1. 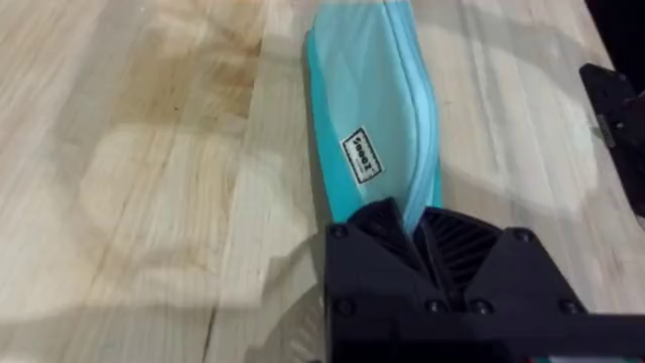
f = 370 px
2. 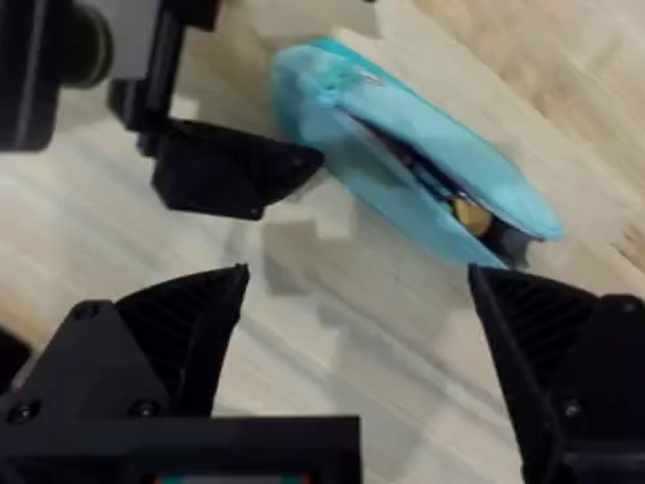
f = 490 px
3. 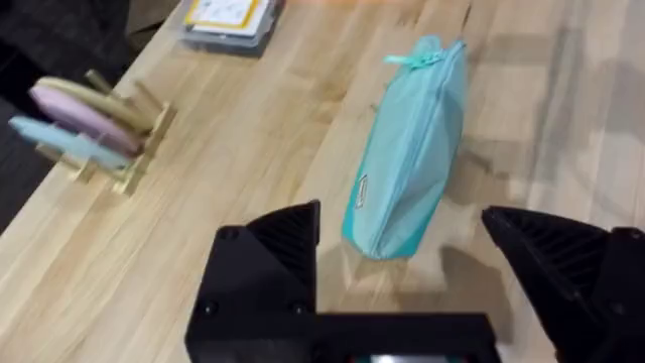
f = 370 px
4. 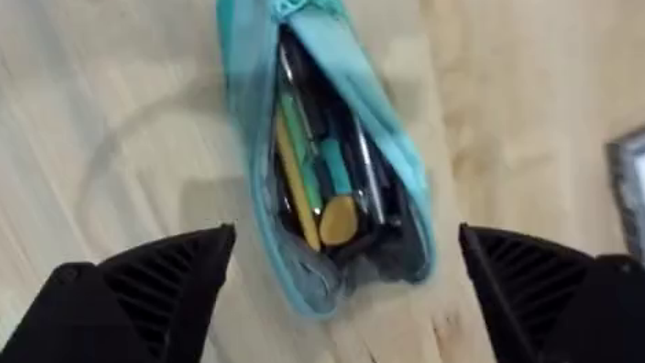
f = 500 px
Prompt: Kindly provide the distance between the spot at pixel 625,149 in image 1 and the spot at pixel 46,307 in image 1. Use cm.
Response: Just about 51.6 cm.

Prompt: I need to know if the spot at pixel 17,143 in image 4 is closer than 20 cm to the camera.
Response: no

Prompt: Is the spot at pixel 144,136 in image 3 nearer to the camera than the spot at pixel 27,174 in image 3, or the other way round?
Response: The spot at pixel 144,136 in image 3, I think.

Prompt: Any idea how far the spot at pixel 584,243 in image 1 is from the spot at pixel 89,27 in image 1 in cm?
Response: It's about 44.3 cm.

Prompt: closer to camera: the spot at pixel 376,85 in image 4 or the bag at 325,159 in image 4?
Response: I'd say the spot at pixel 376,85 in image 4.

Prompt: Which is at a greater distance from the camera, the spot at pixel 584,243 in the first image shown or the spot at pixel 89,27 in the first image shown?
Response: the spot at pixel 584,243 in the first image shown

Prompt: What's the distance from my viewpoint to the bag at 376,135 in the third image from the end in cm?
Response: Looks like 31.6 cm.

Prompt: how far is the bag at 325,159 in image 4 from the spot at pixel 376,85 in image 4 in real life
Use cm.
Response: About 8.0 cm, straight-line.

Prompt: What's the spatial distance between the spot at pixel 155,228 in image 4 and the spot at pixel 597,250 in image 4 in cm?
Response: The distance is about 38.1 cm.

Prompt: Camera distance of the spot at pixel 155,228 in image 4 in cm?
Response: Close to 37.5 cm.

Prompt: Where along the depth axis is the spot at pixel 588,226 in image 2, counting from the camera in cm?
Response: Looks like 41.3 cm.

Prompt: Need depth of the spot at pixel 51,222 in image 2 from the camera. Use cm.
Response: Estimated at 40.5 cm.

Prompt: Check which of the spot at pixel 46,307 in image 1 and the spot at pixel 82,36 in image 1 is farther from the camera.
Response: The spot at pixel 82,36 in image 1, I'd say.

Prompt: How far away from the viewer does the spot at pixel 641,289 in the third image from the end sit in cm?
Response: Close to 42.6 cm.

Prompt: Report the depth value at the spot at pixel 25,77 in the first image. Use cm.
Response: I'd estimate 24.2 cm.

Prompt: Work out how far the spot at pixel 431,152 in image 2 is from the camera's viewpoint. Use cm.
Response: It's 30.2 cm away.

